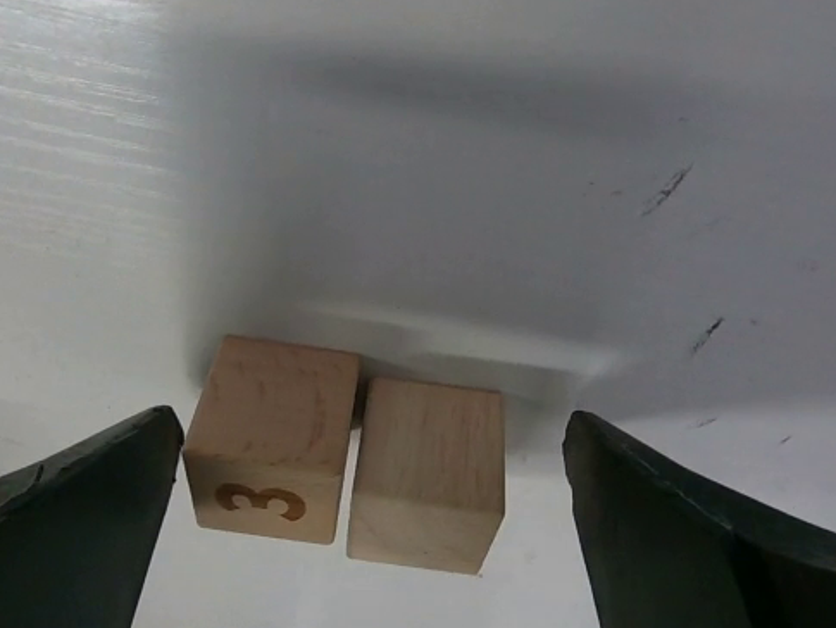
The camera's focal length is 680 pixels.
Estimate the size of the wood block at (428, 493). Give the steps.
True size ≈ 3.8 cm
Opposite edges: (420, 566), (442, 386)
Apparent size = √((442 − 420)² + (566 − 386)²) = 181 px
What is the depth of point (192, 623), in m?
0.280
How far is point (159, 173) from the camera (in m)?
0.113
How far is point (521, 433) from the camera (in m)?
0.159
